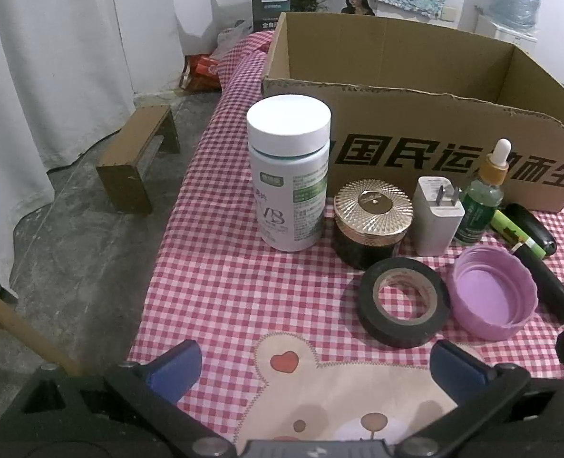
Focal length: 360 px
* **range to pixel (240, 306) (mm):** 243
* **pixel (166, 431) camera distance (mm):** 62
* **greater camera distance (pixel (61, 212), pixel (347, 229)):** pixel (61, 212)
